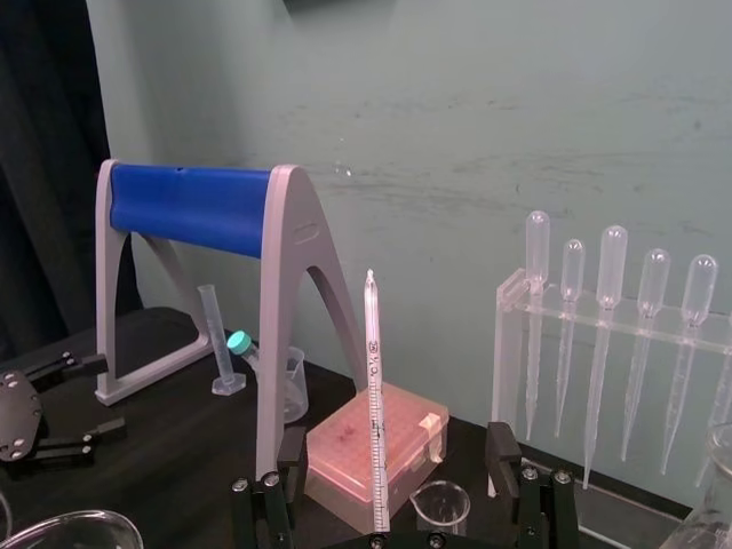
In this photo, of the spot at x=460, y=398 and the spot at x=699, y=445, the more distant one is the spot at x=460, y=398.
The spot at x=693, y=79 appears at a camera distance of 18.1 inches.
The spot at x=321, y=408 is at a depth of 20.1 inches.
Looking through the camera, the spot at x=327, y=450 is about 14.6 inches away.
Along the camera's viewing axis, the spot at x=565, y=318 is 11.7 inches out.
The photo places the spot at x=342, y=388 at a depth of 21.4 inches.
